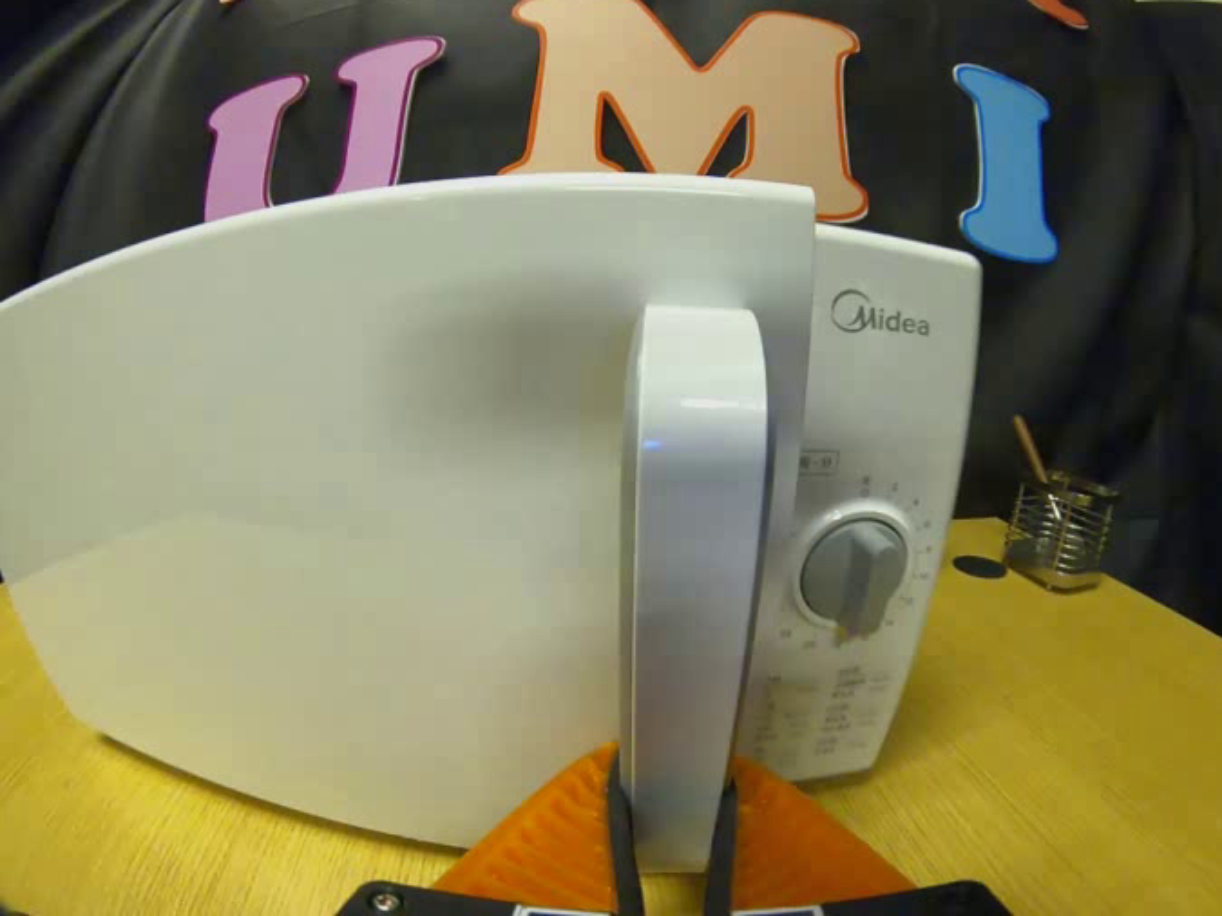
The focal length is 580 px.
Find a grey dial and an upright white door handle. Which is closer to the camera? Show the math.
Grey dial: at (855, 569), depth ≈ 16.6 cm
Upright white door handle: at (694, 569), depth ≈ 7.8 cm
Comparison: 7.8 < 16.6
Answer: upright white door handle
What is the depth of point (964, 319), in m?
0.15
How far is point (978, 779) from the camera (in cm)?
22.0
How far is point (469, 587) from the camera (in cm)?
11.8
